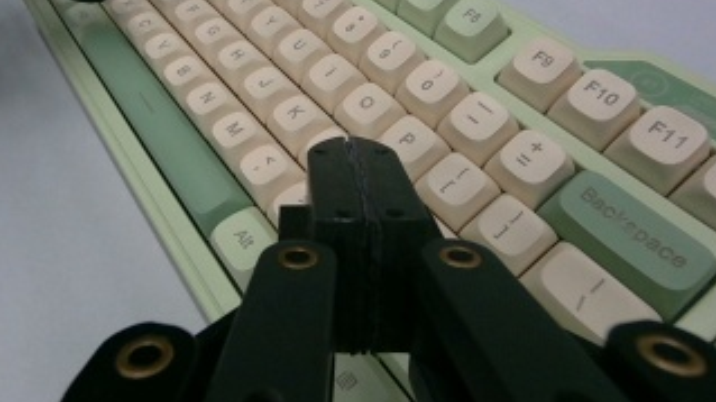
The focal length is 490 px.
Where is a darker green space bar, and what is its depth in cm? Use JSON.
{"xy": [200, 180], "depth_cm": 15.3}
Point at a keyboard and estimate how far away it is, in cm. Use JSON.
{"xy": [279, 37], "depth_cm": 18.1}
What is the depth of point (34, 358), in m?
0.158
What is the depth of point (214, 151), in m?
0.164
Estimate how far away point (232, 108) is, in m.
0.167
